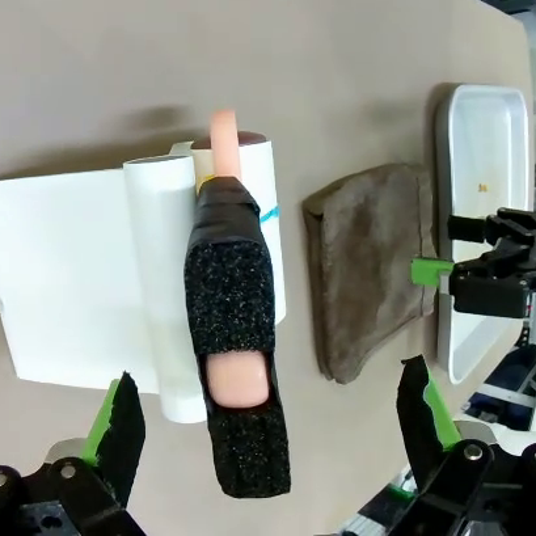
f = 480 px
The lint roller at (229, 302) lies at roughly 11 cm from the camera.
The lint roller at (229, 302) is roughly 2 cm across.
